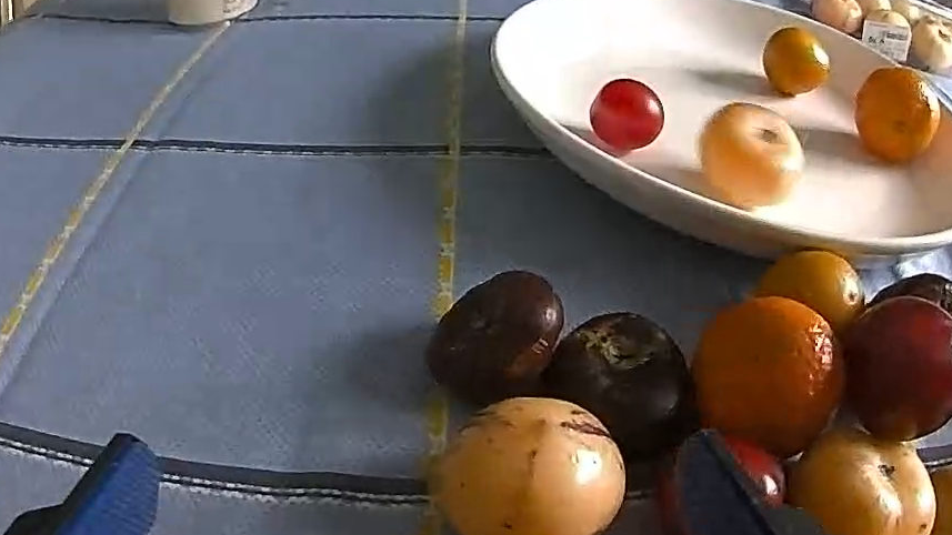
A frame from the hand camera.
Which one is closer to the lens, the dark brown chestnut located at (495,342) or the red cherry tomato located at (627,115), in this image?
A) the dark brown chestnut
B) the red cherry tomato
A

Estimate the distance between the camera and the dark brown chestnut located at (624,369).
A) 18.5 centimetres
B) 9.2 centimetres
A

